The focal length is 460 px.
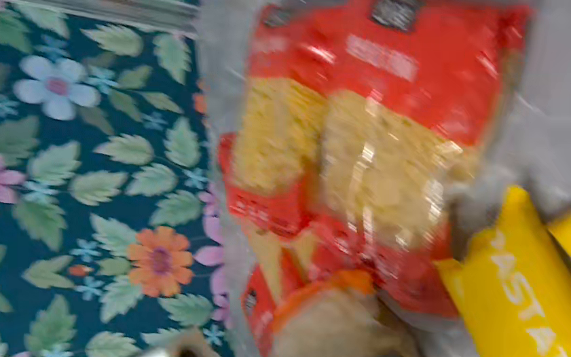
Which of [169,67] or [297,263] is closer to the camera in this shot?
[297,263]

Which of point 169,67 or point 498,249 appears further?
point 169,67

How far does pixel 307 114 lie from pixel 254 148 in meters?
0.084

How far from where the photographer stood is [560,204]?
233 mm

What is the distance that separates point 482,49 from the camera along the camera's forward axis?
246 mm

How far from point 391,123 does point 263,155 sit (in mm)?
194

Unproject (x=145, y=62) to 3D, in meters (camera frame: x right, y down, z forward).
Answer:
(-0.208, -0.175, 0.900)

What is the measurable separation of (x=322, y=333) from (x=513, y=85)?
0.817 ft

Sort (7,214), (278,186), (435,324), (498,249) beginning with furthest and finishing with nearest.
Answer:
(7,214), (278,186), (435,324), (498,249)

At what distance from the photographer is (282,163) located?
17.80 inches

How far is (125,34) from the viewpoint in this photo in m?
0.898

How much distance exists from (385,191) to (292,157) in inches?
5.11

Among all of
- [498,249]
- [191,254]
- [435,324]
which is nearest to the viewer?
[498,249]

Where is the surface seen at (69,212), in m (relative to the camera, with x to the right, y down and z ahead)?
(-0.291, 0.053, 0.809)

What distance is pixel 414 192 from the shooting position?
0.987 ft

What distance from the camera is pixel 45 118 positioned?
2.706ft

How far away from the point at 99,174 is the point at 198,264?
190mm

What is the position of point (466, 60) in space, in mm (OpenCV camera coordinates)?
(102, -65, 252)

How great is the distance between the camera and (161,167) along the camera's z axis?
871mm

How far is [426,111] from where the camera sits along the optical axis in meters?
0.274

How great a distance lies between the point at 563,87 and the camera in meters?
0.232

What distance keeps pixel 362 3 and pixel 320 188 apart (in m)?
0.146

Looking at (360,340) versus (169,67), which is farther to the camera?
(169,67)
